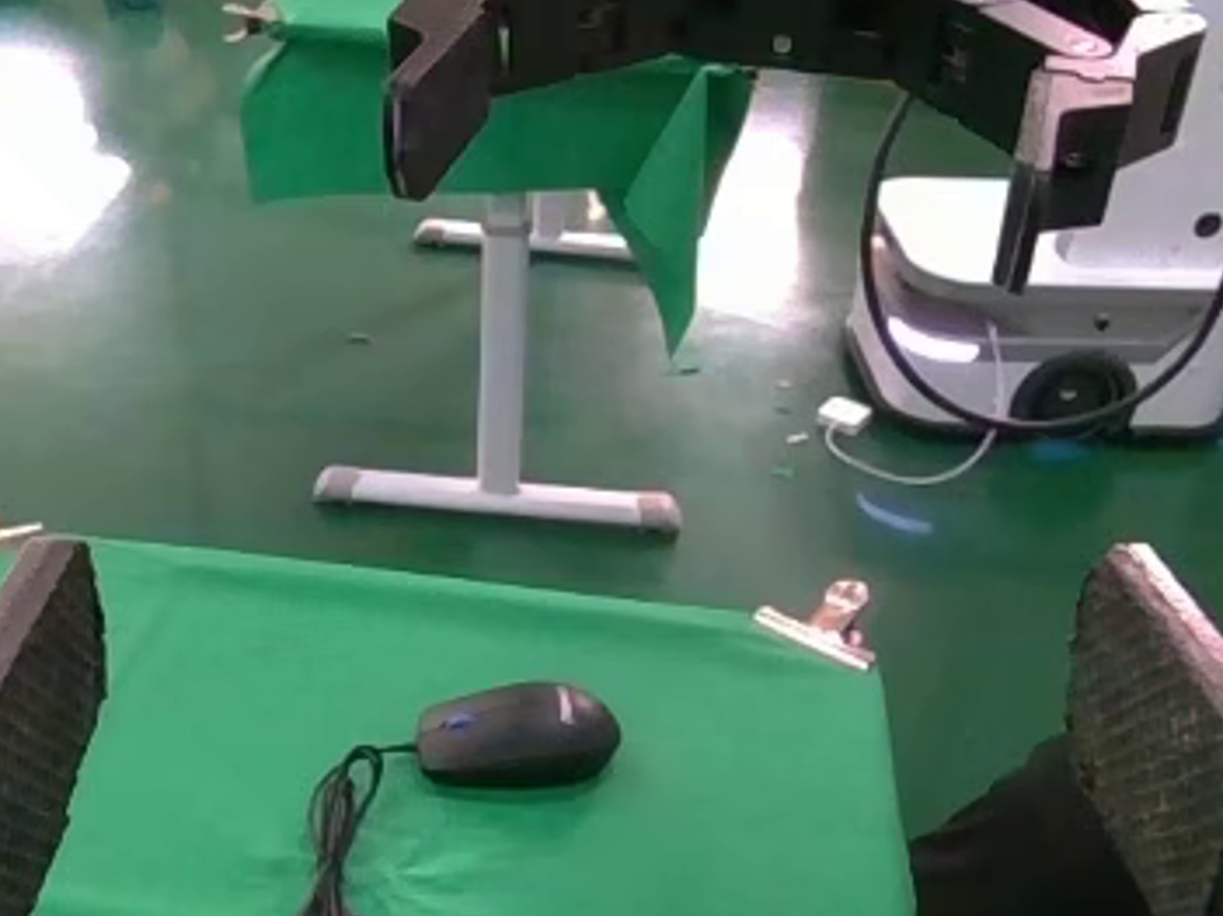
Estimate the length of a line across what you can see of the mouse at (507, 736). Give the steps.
True size ~ 10.6 cm
Edge pixels: (416, 736), (618, 736)
Size in the image = 618 - 416 = 202 px
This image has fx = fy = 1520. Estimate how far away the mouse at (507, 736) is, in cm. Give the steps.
Distance from the camera = focal length * true size / size in the image = 1520 * 10.6 / 202 = 79.8 cm
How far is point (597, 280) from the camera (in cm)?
310.2
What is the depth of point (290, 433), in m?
2.636
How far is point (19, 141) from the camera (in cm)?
370.3
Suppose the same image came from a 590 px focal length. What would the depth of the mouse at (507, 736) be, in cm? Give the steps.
Distance from the camera = focal length * true size / size in the image = 590 * 10.6 / 202 = 31.0 cm
